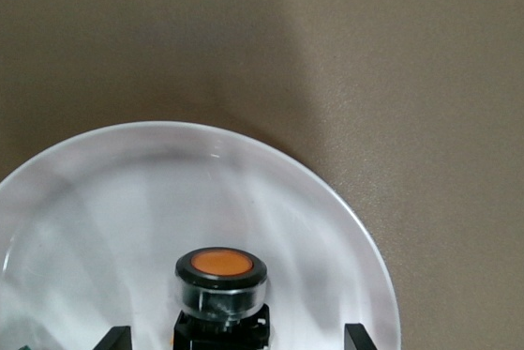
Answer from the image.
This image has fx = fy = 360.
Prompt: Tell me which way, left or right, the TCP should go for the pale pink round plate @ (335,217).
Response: right

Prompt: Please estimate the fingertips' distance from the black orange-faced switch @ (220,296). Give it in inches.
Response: approximately 1.7in

